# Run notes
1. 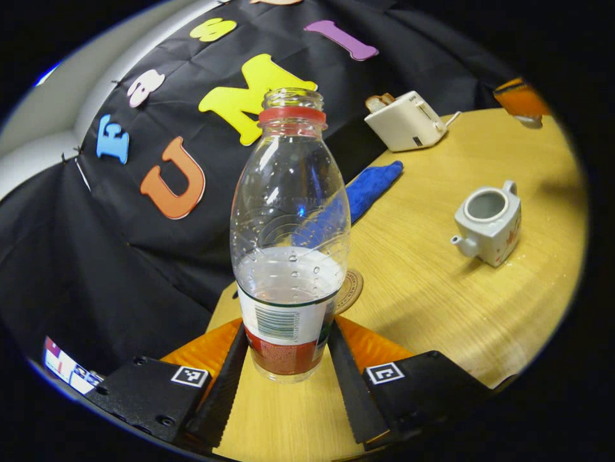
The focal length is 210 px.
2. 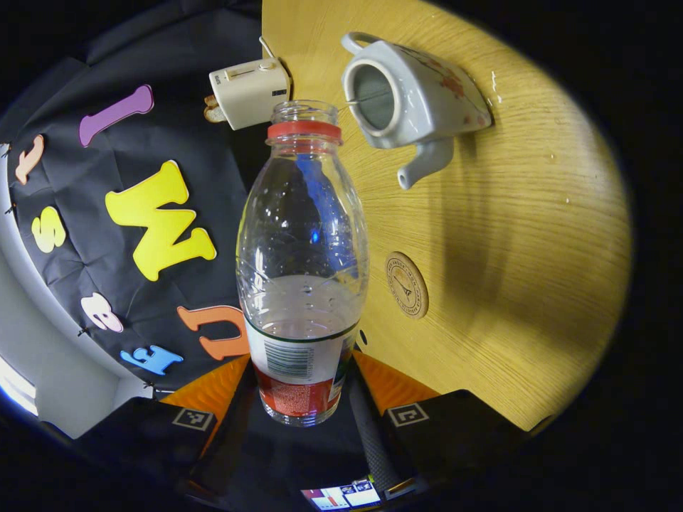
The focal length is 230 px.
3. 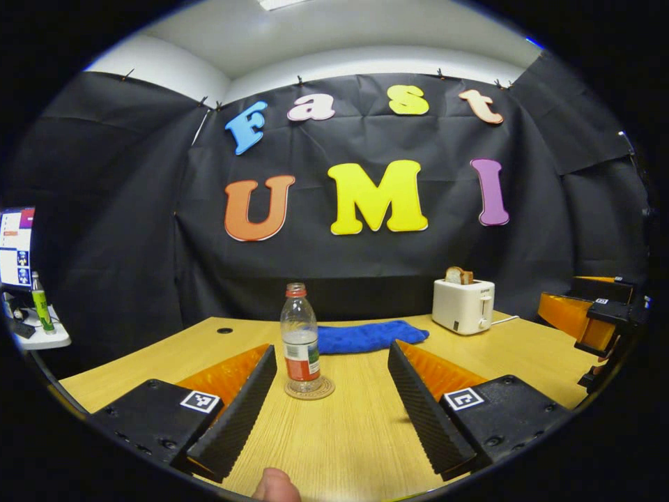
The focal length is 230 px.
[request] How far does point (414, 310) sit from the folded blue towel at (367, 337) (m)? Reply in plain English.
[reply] The distance of the folded blue towel at (367, 337) from point (414, 310) is about 0.281 metres.
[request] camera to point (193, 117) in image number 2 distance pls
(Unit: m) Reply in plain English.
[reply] The z-distance from the camera to point (193, 117) in image number 2 is 0.423 metres.
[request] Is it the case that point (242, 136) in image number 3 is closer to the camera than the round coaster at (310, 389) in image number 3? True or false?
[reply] false
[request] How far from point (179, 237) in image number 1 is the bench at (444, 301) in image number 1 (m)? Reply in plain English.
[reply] A straight line from the bench at (444, 301) in image number 1 to point (179, 237) in image number 1 would be 0.808 metres long.
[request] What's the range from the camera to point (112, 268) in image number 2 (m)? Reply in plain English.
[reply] The z-distance from the camera to point (112, 268) in image number 2 is 0.486 metres.
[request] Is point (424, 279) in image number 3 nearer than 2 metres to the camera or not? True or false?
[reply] true
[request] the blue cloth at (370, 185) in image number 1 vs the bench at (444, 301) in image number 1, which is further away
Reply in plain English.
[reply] For the blue cloth at (370, 185) in image number 1 versus the bench at (444, 301) in image number 1, the deeper object is the blue cloth.
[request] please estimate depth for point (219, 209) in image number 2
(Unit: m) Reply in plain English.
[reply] From the lens, point (219, 209) in image number 2 is about 0.543 metres away.
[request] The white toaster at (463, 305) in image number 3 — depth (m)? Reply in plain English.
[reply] The white toaster at (463, 305) in image number 3 lies at roughly 0.476 metres from the camera.
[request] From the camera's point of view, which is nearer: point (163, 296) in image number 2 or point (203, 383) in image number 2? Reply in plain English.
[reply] Out of point (163, 296) in image number 2 and point (203, 383) in image number 2, closest to the camera is point (203, 383) in image number 2.
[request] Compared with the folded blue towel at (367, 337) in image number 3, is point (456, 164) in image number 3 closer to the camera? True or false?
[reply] false
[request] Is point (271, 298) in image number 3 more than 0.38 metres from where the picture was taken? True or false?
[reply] true
